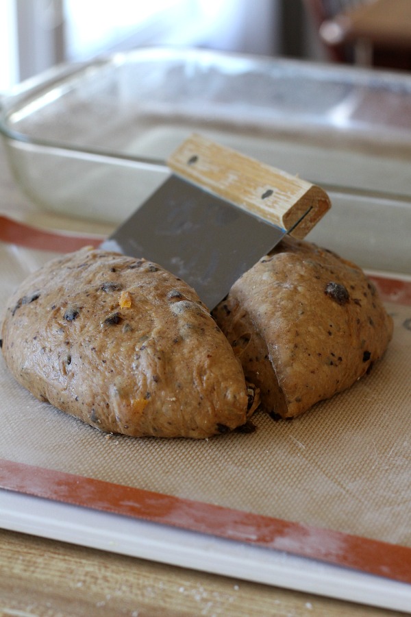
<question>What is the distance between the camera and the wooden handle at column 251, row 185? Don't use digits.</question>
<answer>Seven hundred seventy-eight millimetres.</answer>
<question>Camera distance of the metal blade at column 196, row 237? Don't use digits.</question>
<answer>Seven hundred eighty millimetres.</answer>
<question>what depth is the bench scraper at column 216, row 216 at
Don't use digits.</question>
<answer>Seven hundred eighty-four millimetres.</answer>
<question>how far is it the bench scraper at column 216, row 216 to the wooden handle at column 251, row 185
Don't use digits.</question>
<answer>Thirty-three millimetres.</answer>
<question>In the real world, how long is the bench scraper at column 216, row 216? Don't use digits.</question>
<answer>One hundred sixty-two millimetres.</answer>
